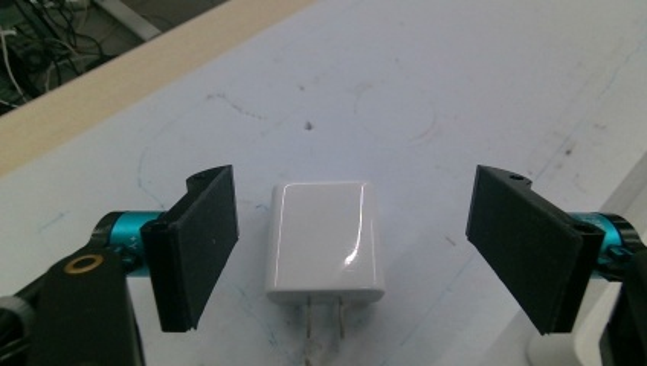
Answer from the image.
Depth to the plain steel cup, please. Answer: plain steel cup not found
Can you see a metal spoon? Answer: no
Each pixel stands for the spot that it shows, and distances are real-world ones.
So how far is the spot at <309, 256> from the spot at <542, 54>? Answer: 221 millimeters
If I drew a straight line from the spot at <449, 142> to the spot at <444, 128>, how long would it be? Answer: 10 millimeters
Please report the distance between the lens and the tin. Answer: can't see any tin
